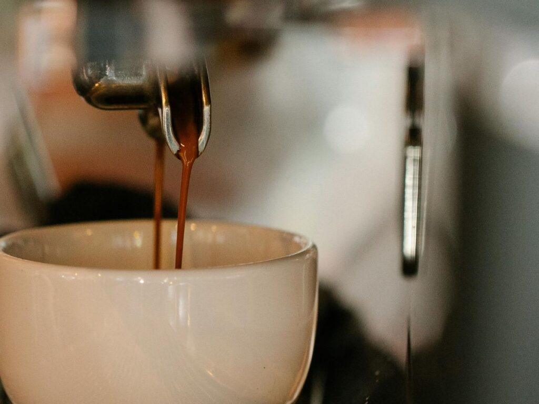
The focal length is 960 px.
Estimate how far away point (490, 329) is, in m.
0.241
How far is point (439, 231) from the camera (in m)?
0.265
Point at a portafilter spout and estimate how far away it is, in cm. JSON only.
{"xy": [145, 93], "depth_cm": 21.5}
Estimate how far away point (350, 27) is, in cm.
27.5
